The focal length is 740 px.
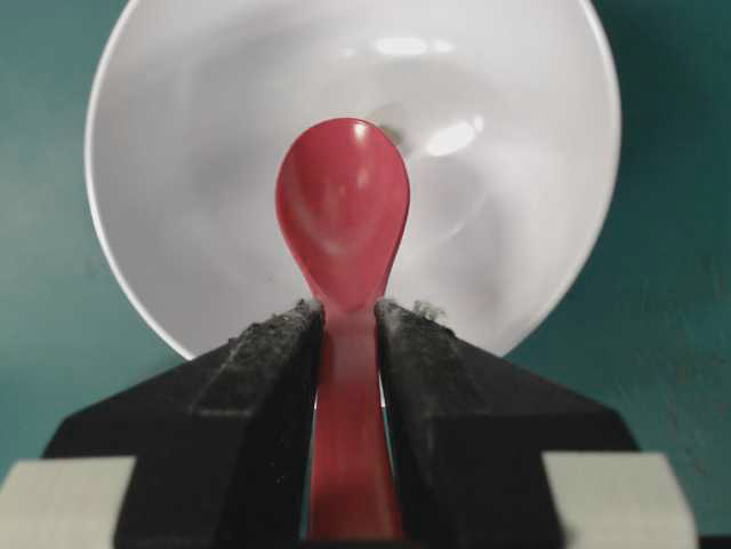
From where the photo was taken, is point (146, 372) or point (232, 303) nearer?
point (232, 303)

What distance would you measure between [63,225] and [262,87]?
10.3cm

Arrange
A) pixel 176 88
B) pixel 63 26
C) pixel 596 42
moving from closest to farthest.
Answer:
pixel 596 42 → pixel 176 88 → pixel 63 26

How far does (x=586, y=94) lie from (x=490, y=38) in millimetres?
45

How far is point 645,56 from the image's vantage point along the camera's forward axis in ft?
0.79

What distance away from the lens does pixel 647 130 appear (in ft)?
0.80

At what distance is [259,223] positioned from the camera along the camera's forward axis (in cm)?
24.1

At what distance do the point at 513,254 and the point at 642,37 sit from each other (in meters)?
0.09

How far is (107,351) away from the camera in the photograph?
0.956 ft

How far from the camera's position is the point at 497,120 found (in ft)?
0.79

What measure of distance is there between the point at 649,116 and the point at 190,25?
150mm

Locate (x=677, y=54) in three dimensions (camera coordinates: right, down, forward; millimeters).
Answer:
(102, -75, 240)

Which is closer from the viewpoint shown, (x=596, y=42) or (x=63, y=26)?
(x=596, y=42)

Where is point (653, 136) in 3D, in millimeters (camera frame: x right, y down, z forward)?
(96, -49, 244)

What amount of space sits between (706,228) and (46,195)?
0.793 feet

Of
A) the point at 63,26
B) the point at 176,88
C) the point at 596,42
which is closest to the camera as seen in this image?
the point at 596,42

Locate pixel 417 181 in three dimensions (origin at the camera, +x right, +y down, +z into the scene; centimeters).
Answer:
(1.9, -3.5, 25.0)

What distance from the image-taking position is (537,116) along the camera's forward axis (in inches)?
8.81

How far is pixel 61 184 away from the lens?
0.29 m

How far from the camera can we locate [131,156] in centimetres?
21.8

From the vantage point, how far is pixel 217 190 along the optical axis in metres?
0.24

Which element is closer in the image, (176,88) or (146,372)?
(176,88)
